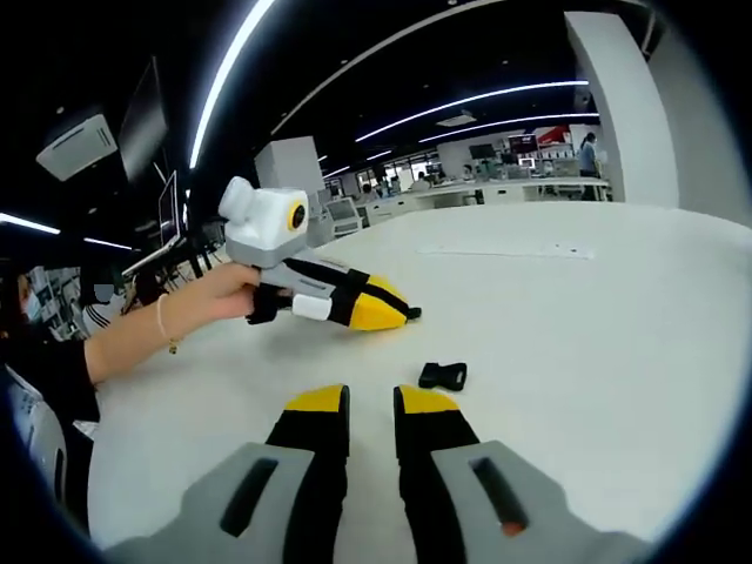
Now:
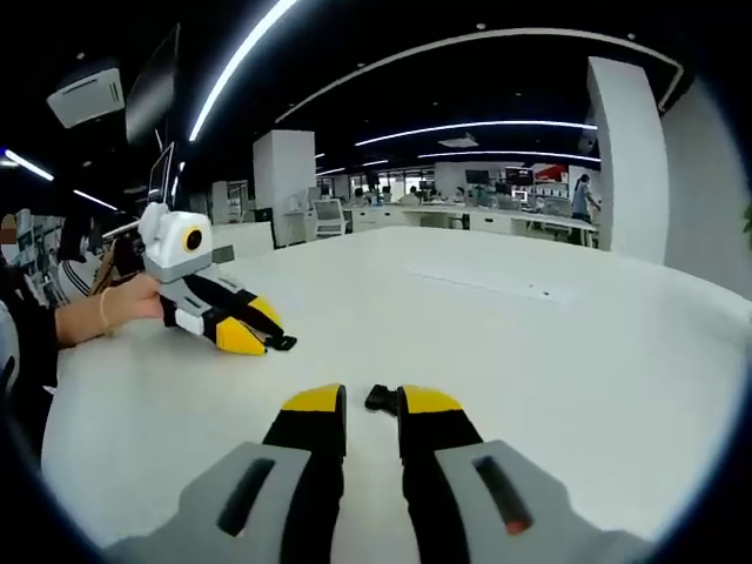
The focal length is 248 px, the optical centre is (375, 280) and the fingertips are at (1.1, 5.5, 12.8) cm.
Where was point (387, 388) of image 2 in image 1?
[438, 364]
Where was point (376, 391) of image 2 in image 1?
[428, 370]
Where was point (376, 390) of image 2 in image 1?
[428, 368]
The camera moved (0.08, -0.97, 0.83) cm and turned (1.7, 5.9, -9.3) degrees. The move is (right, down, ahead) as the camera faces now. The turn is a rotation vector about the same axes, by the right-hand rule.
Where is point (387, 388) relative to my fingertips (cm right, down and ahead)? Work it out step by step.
Same point in image 1: (438, 364)
Lens distortion: too large to triangulate
Depth by eye ≈ 15.4 cm
Right of the camera ≈ 0.8 cm
Down from the camera ≈ 7.2 cm
Offset = (right, down, depth) − fingertips = (0.8, 7.2, 15.4) − (1.1, 5.5, 12.8) = (-0.3, 1.7, 2.6) cm
If I closed now, would that point be between the fingertips? no
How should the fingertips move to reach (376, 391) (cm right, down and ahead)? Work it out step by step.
Same point in image 1: (428, 370)
Lens distortion: too large to triangulate
Depth by eye ≈ 15.0 cm
Right of the camera ≈ 0.1 cm
Down from the camera ≈ 7.2 cm
Offset = (right, down, depth) − fingertips = (0.1, 7.2, 15.0) − (1.1, 5.5, 12.8) = (-1.0, 1.7, 2.2) cm
If I closed now, would that point be between the fingertips? no
